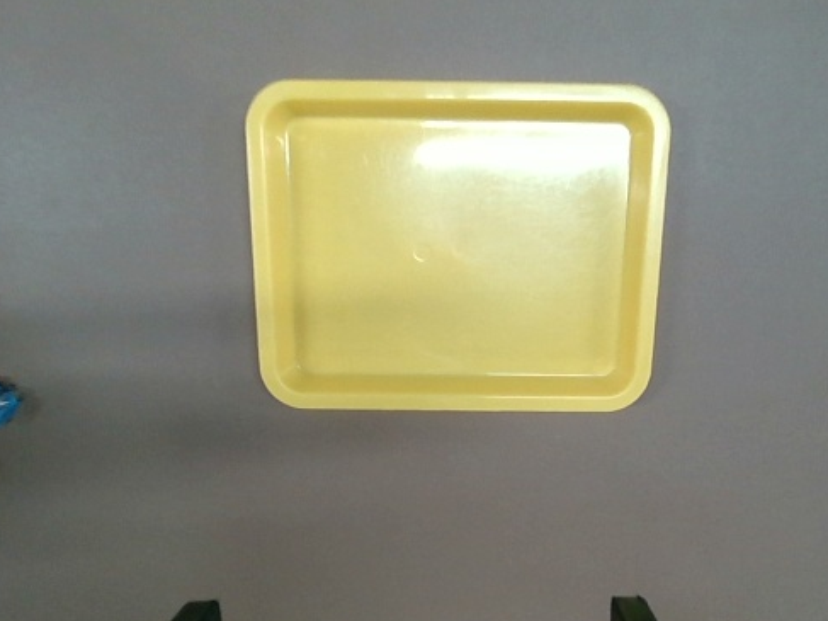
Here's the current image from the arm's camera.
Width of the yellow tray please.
0.330 m
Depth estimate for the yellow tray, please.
0.559 m
